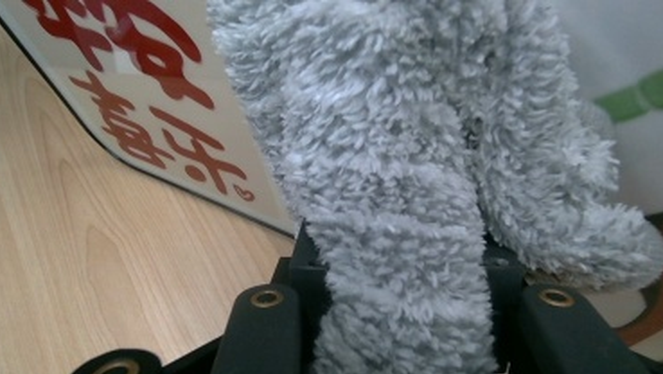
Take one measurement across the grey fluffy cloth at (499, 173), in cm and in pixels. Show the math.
Actual size ≈ 6.1 cm
Edge pixels: (306, 226), (613, 143)
Size in pixels = √((613 − 306)² + (226 − 143)²) = 318 px
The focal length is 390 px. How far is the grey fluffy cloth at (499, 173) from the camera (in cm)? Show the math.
Distance from the camera = focal length × actual size ÷ size in pixels = 390 × 6.1 ÷ 318 = 7.5 cm
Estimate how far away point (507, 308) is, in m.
0.077
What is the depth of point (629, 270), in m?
0.080
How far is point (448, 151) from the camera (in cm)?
7.2
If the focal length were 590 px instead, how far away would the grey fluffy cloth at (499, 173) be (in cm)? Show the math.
Distance from the camera = focal length × actual size ÷ size in pixels = 590 × 6.1 ÷ 318 = 11.3 cm
